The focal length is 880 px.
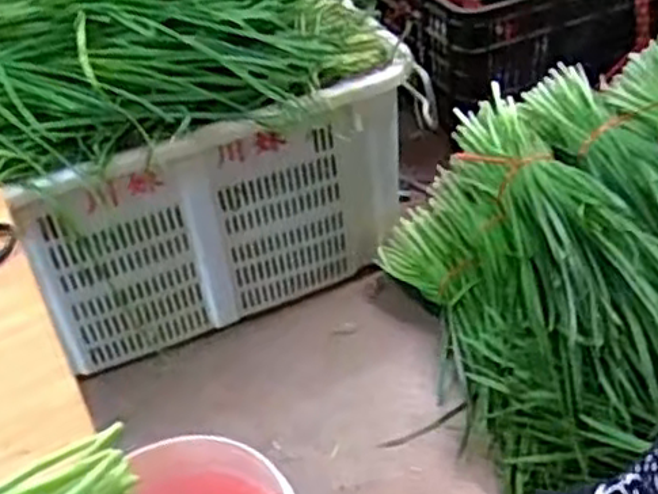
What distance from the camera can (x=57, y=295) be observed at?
1.209 metres

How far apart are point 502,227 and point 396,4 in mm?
682

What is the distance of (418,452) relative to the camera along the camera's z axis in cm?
116.8

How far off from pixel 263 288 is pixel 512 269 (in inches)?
16.03

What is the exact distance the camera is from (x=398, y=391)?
126.4 centimetres

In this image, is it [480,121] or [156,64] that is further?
[480,121]

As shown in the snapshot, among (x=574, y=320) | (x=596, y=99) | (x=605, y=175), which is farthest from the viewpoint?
(x=596, y=99)

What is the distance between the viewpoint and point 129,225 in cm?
118.6

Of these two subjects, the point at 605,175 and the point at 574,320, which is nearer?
the point at 574,320

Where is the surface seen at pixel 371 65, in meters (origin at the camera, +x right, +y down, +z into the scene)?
(0.058, -0.251, 1.206)

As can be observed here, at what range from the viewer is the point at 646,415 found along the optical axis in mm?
976

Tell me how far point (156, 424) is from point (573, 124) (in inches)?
30.41

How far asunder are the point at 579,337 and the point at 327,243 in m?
0.464

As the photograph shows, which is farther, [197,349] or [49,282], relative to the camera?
[197,349]

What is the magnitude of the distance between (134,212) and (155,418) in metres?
0.360

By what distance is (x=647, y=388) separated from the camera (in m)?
0.986

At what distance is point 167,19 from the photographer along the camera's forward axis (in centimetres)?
108.7

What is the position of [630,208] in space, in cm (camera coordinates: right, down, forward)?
(38.9, -5.0, 112.0)

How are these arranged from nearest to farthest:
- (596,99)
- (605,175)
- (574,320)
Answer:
(574,320), (605,175), (596,99)

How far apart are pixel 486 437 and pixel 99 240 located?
0.562 metres

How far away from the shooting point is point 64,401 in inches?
22.56

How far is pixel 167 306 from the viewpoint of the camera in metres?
1.304

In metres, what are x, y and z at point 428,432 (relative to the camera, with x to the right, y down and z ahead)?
(0.134, 0.248, 1.197)
